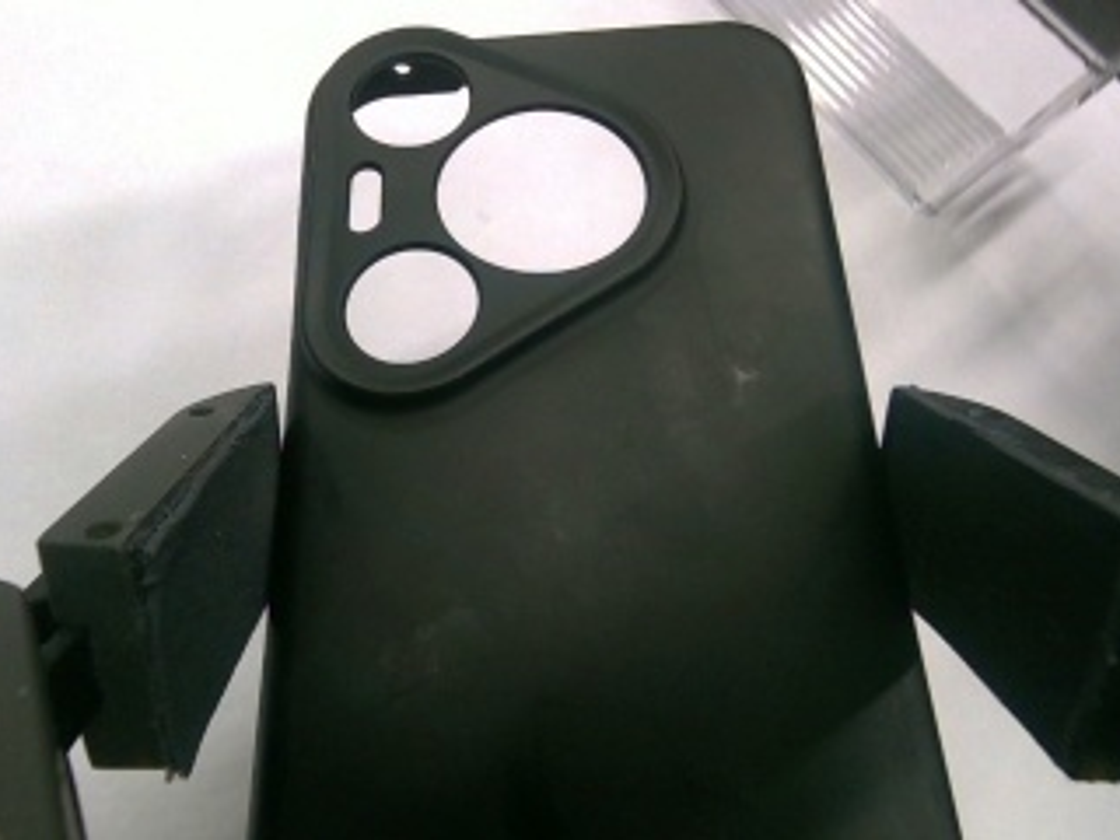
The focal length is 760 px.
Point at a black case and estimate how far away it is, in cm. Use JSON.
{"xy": [596, 649], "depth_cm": 8.6}
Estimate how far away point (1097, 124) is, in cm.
37.7
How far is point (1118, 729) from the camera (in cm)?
6.8
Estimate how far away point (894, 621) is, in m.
0.085
